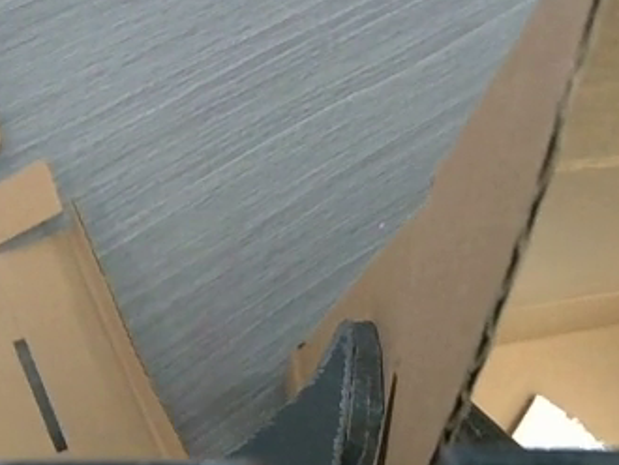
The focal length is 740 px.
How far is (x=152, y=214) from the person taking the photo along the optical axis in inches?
13.55

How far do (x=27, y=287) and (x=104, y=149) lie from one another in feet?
0.24

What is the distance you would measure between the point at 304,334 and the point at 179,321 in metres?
0.06

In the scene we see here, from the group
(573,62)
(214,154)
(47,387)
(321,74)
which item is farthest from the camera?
(321,74)

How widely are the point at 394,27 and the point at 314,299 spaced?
16.4 centimetres

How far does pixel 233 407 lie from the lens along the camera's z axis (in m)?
0.32

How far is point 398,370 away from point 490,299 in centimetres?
3.7

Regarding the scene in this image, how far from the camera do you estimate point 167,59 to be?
37.5cm

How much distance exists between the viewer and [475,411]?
9.6 centimetres

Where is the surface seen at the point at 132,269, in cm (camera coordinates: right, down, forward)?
(-7.6, 1.6, 33.3)

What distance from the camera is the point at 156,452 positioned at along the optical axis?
305mm

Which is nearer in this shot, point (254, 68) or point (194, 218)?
point (194, 218)

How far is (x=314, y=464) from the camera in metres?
0.08

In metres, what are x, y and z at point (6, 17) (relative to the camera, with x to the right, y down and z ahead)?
(-0.142, -0.101, 0.369)

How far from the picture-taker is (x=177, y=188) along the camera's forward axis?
0.35 metres

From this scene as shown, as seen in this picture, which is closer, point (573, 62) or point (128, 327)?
point (573, 62)

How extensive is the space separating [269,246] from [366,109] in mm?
93

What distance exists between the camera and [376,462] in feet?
0.28

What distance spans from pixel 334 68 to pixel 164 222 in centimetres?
12.2

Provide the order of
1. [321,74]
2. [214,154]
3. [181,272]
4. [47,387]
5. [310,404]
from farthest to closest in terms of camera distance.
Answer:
[321,74], [214,154], [181,272], [47,387], [310,404]

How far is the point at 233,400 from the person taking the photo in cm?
31.9

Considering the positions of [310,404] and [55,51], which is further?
[55,51]

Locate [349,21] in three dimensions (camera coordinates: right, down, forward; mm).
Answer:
(23, -114, 403)
